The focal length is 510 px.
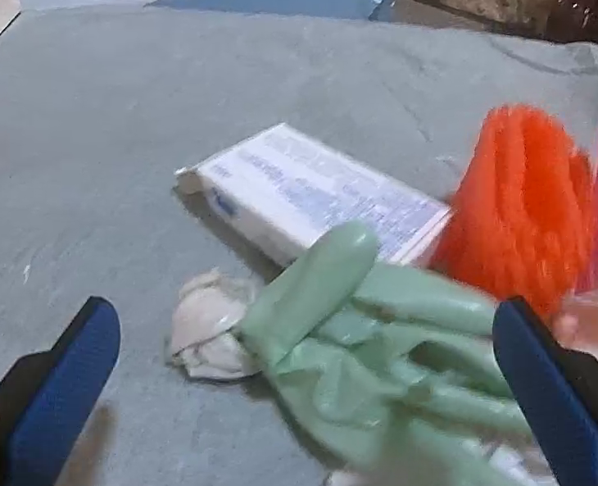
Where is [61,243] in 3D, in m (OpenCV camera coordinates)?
(-0.117, 0.003, 0.230)

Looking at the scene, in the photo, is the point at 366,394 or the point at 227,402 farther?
the point at 227,402

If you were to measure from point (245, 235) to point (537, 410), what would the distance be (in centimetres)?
16.1

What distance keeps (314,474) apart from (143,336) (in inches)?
3.46

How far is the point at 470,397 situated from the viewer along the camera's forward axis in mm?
145

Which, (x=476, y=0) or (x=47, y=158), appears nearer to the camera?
(x=47, y=158)

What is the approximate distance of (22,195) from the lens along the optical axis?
252mm

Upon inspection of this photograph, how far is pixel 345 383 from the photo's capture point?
0.507 feet

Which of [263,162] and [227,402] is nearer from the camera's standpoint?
[227,402]

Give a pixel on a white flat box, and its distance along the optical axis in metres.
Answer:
(312, 189), 0.215 metres

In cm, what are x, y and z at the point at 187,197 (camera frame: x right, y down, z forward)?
(-5.8, -2.3, 25.8)

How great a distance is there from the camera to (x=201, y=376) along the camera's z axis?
18.3 cm

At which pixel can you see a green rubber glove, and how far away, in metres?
(378, 363), 0.157 metres

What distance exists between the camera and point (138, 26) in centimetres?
39.7

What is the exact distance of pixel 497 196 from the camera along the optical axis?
16.9 centimetres

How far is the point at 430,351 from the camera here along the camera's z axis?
0.499ft

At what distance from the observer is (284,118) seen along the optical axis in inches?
12.28

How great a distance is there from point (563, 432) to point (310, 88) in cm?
29.9

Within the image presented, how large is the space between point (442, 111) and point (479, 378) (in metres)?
0.22
